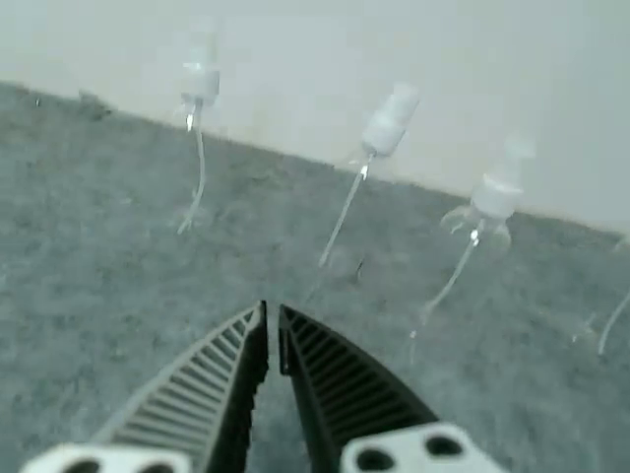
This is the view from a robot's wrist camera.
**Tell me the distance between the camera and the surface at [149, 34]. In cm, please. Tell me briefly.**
40.4 cm, roughly.

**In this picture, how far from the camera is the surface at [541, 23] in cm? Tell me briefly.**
Roughly 36.4 cm from the viewpoint.

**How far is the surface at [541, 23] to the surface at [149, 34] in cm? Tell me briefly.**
Around 33.5 cm.

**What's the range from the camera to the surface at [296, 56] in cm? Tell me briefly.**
About 41.0 cm.

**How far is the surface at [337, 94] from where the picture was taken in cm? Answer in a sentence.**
Its depth is about 43.1 cm.

